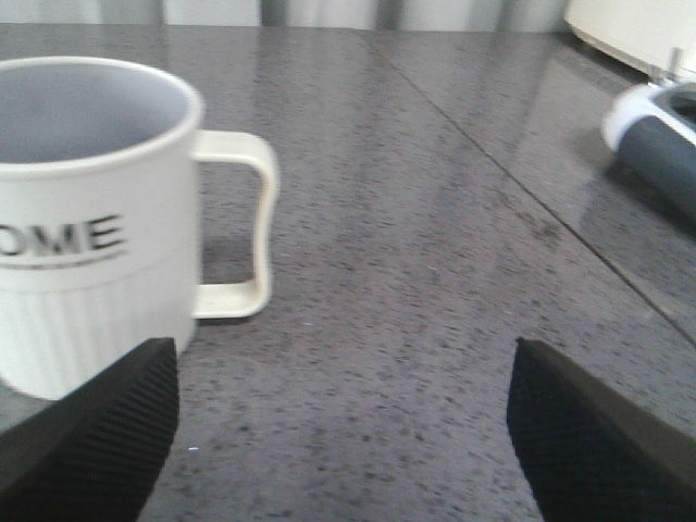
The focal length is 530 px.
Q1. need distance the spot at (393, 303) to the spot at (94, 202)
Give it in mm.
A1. 142 millimetres

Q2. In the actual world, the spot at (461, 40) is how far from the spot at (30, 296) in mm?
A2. 561 millimetres

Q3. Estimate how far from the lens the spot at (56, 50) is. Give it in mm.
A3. 455 millimetres

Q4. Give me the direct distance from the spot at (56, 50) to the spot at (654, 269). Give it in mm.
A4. 475 millimetres

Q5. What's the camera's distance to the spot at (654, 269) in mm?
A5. 292 millimetres

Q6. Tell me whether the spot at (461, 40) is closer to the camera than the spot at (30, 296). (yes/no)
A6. no

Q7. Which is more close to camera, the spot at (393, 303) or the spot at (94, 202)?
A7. the spot at (94, 202)

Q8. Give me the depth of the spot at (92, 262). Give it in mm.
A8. 157 millimetres

